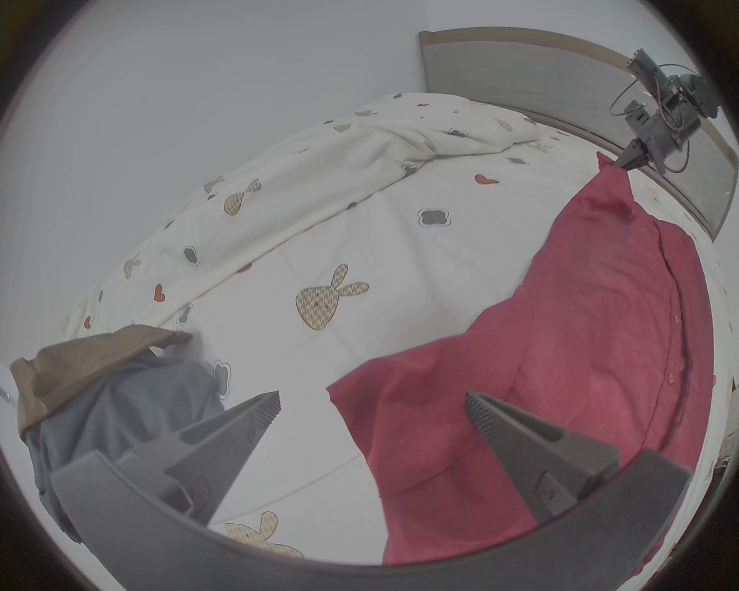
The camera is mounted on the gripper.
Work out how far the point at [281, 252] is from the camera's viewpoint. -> 11.5 inches.
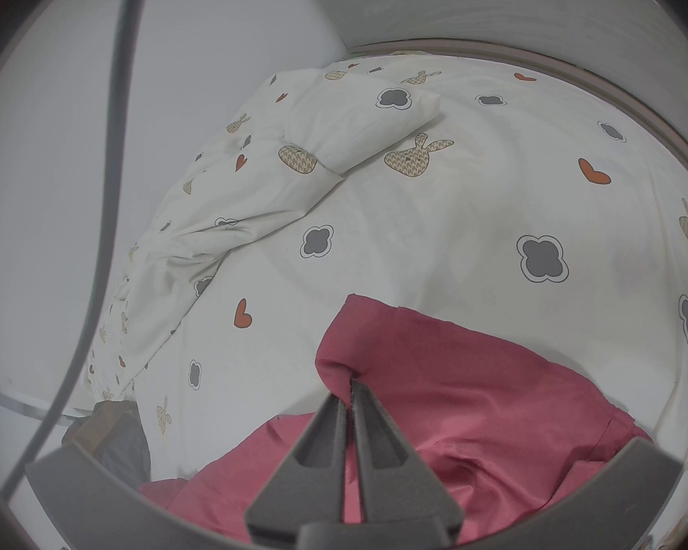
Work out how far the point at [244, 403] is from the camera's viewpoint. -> 8.0 inches.
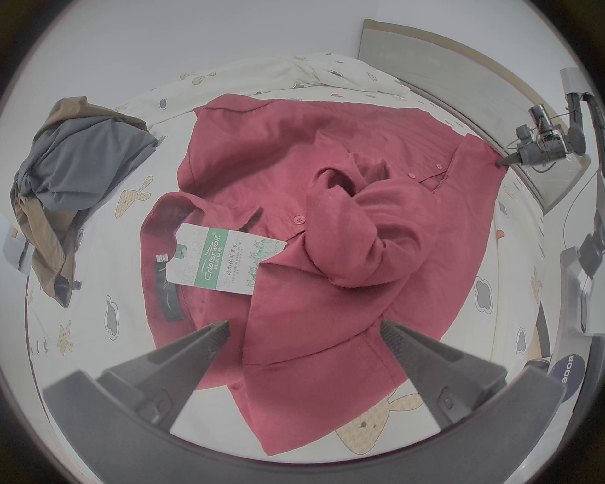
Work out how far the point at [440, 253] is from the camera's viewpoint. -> 5.4 inches.
